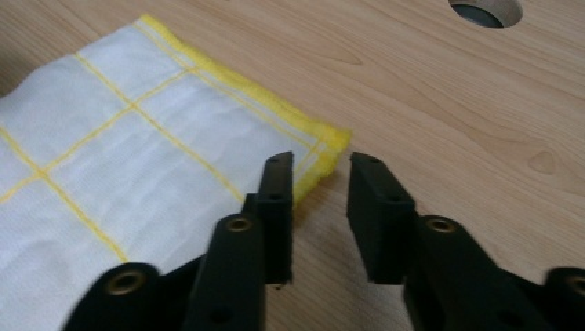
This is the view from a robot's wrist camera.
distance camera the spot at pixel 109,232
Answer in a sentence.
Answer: Seen from the camera, the spot at pixel 109,232 lies at a depth of 118 mm.
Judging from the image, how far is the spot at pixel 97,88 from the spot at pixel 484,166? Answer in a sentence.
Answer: A string stretched from the spot at pixel 97,88 to the spot at pixel 484,166 would measure 192 mm.
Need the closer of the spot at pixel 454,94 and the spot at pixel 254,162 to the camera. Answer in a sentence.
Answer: Comparing how far the spot at pixel 454,94 and the spot at pixel 254,162 are from the camera, the nearer is the spot at pixel 254,162.
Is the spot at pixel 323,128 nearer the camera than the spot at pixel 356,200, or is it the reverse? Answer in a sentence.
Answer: Of the two, the spot at pixel 323,128 and the spot at pixel 356,200, the one nearest the camera is the spot at pixel 356,200.
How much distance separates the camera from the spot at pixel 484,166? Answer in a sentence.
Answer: The spot at pixel 484,166 sits 145 mm from the camera.
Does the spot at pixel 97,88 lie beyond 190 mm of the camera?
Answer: No.
